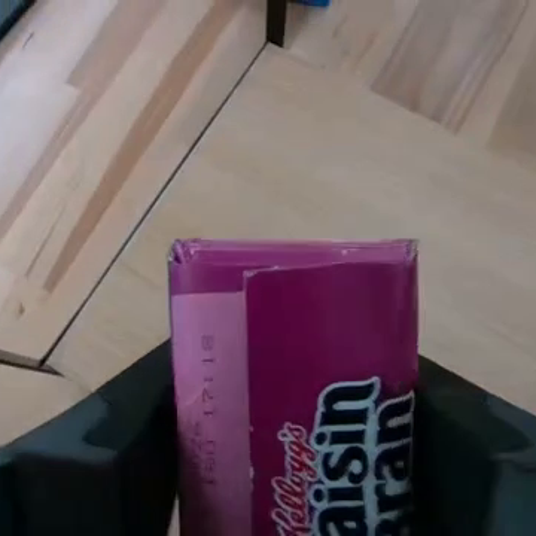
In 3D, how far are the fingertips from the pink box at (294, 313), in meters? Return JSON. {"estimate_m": 0.043}
